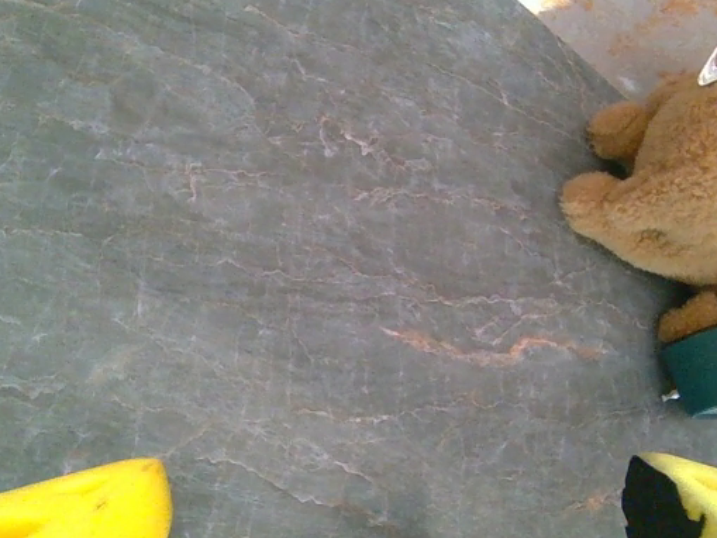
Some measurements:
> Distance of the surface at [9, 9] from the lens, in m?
around 0.284 m
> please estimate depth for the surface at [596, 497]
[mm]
around 354 mm
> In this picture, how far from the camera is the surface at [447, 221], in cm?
around 36.3 cm
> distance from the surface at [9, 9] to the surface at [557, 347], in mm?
around 370 mm
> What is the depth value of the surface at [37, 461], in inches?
around 9.4 in
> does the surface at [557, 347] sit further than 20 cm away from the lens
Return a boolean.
true
